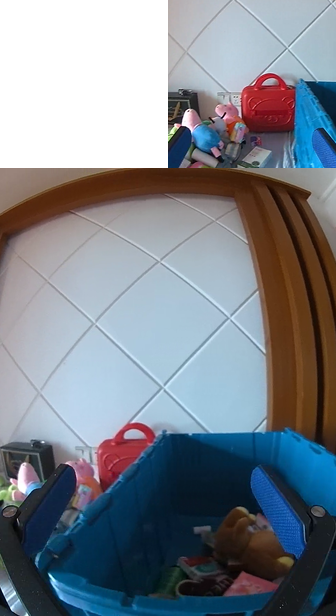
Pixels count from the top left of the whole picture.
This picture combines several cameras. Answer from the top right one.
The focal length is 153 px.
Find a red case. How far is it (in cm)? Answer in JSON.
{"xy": [267, 113], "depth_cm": 73.3}
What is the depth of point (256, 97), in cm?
72.6
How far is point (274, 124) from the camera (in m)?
0.745
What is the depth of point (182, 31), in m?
0.823
